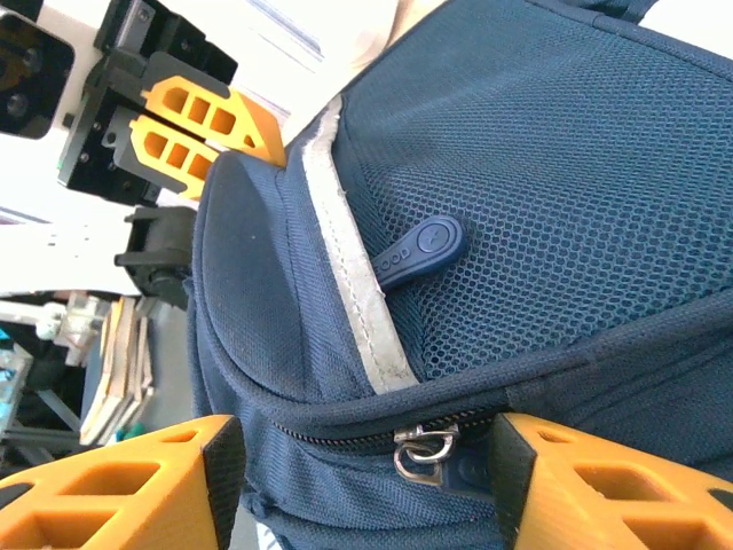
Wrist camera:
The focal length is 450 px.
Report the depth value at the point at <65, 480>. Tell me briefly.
Roughly 65 mm.

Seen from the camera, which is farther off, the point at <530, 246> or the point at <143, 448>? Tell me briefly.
The point at <530, 246> is more distant.

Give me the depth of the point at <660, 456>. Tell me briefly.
I'd say 95 mm.

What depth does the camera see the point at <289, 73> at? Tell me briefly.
Its depth is about 668 mm.

